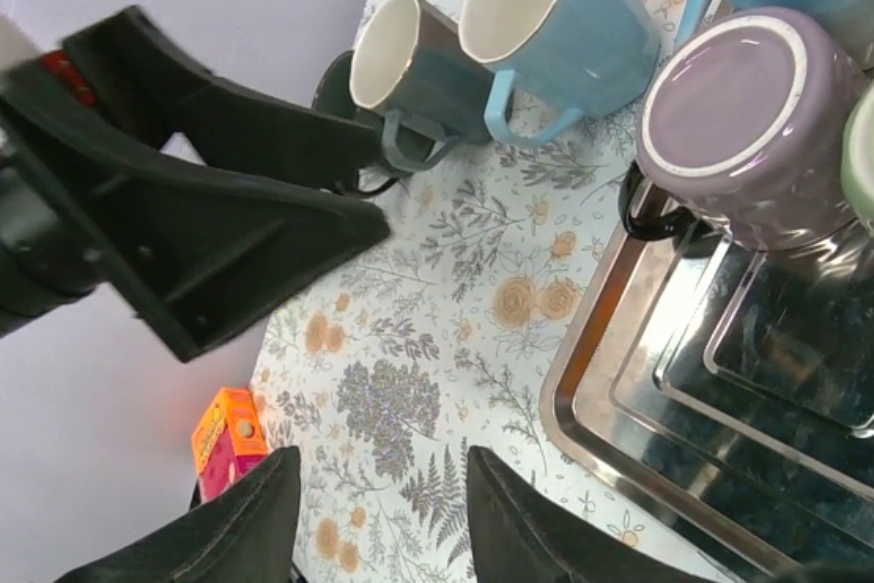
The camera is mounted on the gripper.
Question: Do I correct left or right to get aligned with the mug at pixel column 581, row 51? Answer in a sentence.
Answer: That's right.

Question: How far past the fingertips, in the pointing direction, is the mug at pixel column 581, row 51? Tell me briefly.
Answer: Roughly 0.286 m.

